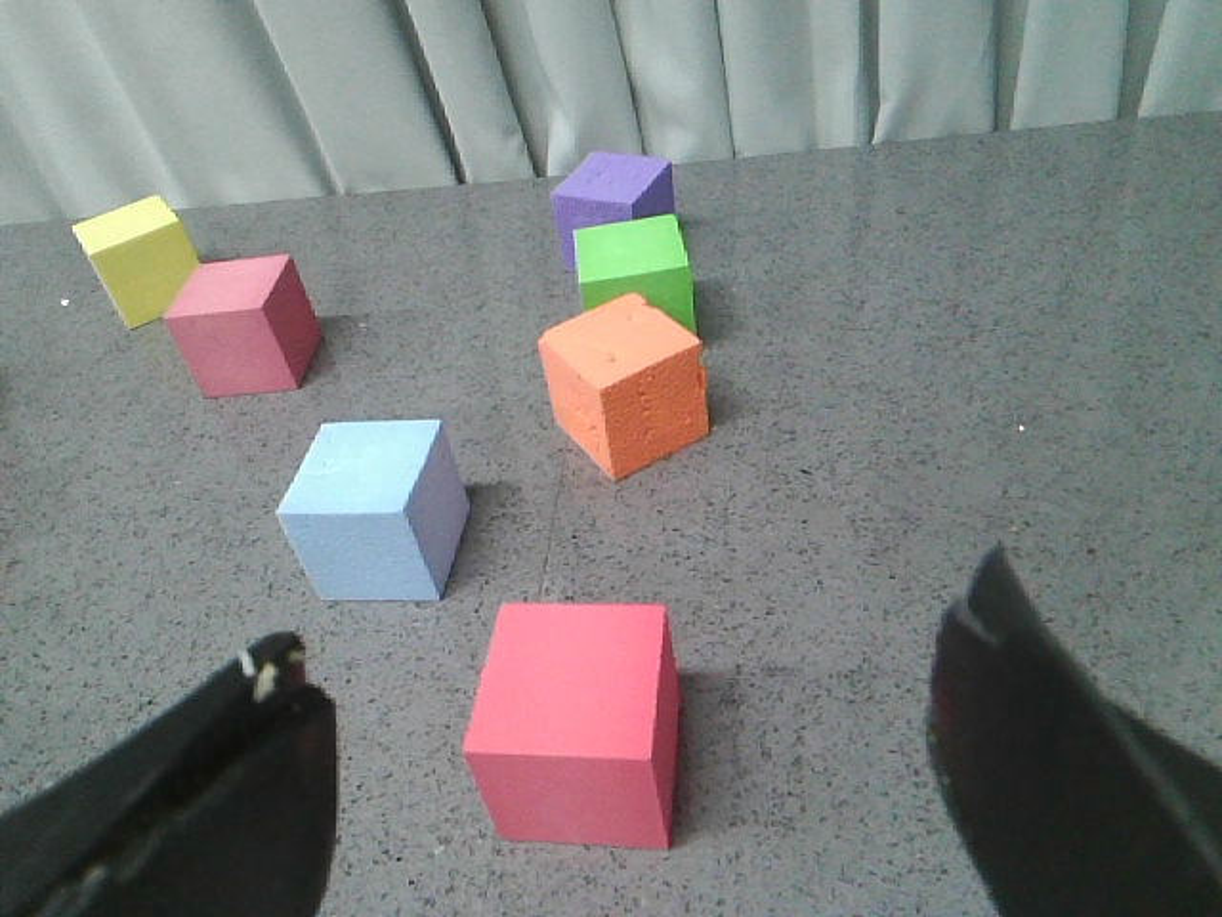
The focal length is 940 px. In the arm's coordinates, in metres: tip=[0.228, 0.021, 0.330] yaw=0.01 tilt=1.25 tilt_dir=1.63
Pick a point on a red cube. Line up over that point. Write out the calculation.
Red cube: at (569, 749)
Where the gripper would land: below the picture
Gap right in the picture ≈ -0.045 m
Gap up in the picture ≈ 0.099 m
Picture right, in the arm's axes = (cos(yaw), sin(yaw)) = (cos(0.01), sin(0.01)) = (1.000, 0.010)
Picture up, in the arm's axes = (-sin(yaw), cos(yaw)) = (-0.010, 1.000)
Move = gap right × picture right + gap up × picture up = -0.045 × (1.000, 0.010) + 0.099 × (-0.010, 1.000) = (-0.046, 0.099) m
New position = tip + move = (0.228, 0.021) + (-0.046, 0.099) = (0.182, 0.120) m
Distance to move = √((-0.046)² + 0.099²) = 0.109 m
Lined up before moving (within 0.02 m)? 0.109 ≥ 0.02, so no
